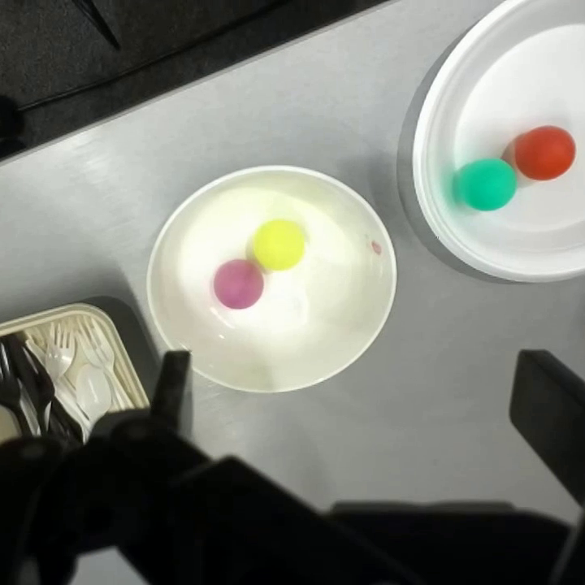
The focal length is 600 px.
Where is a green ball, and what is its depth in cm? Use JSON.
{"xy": [487, 181], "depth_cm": 42.7}
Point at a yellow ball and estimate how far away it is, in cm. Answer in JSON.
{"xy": [277, 236], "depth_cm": 44.1}
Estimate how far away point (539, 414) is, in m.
0.14
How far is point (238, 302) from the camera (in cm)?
46.5
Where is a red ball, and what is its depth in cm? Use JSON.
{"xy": [544, 147], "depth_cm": 42.0}
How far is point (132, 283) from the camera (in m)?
0.50
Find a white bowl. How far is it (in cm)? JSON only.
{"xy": [270, 348], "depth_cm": 48.6}
